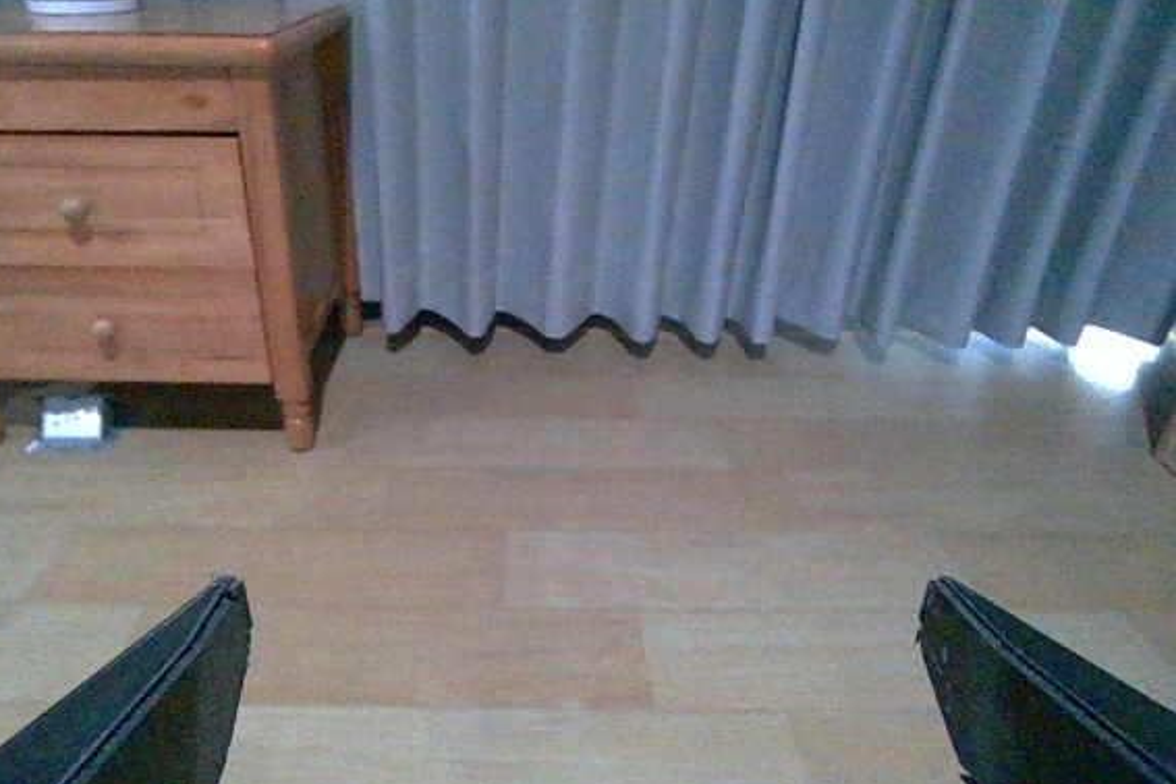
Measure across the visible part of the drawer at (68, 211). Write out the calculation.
Actual size ≈ 14.4 cm
Opposite edges: (68, 266), (70, 138)
Apparent size = √((70 − 68)² + (266 − 138)²) = 128 px
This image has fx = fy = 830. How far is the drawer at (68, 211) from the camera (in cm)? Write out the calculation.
Depth = focal length × actual size / apparent size = 830 × 14.4 / 128 = 93.4 cm
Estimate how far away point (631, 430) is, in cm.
115.2
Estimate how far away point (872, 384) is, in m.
1.27
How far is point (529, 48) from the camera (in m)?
1.13
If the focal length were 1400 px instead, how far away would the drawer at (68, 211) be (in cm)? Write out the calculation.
Depth = focal length × actual size / apparent size = 1400 × 14.4 / 128 = 157.5 cm
